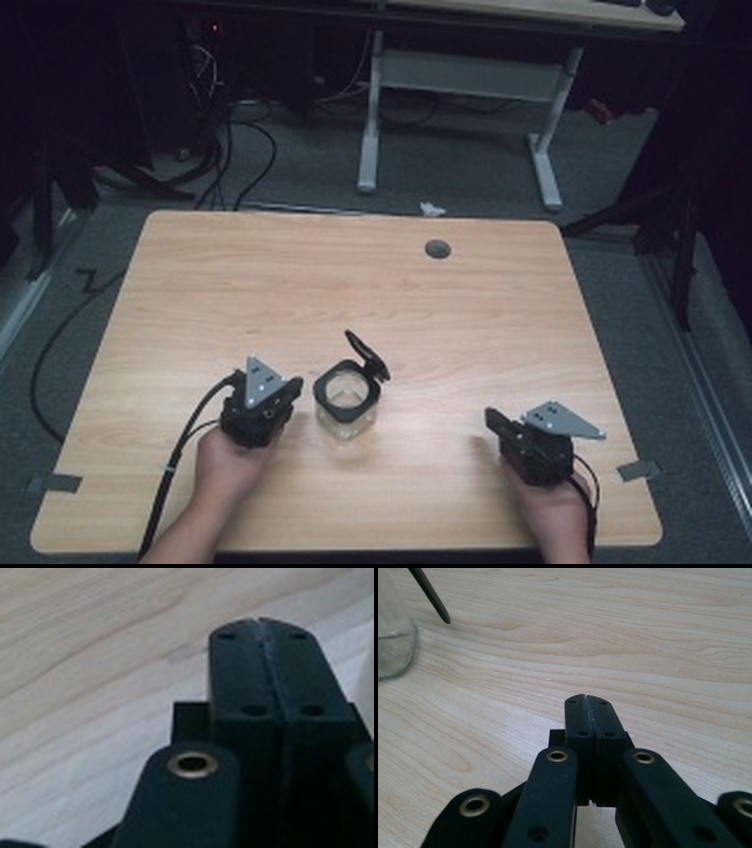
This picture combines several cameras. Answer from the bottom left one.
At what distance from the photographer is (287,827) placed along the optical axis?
0.281ft

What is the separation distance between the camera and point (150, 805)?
0.068 metres

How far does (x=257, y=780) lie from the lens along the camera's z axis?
0.084 meters

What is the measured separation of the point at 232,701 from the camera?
87 mm

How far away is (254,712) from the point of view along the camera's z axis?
8.6cm

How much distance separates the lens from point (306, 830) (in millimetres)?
85

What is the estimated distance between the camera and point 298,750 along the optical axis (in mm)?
82
